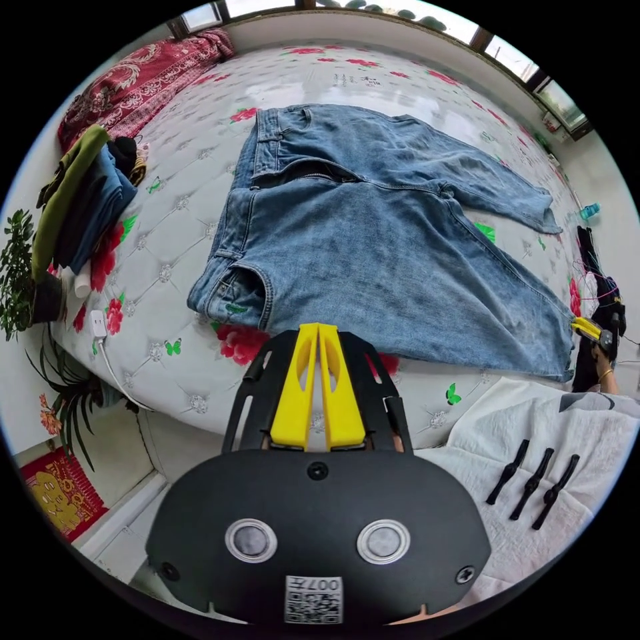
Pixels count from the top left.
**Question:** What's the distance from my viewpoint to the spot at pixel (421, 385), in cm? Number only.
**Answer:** 25.2

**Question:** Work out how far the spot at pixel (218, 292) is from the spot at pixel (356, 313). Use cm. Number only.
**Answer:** 17.6

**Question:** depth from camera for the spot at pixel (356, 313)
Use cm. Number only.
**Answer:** 23.4

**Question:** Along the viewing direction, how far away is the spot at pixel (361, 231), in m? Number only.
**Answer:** 0.234

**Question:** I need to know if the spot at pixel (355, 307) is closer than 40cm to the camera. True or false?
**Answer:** true

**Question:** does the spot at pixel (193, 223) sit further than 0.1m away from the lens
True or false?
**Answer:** true

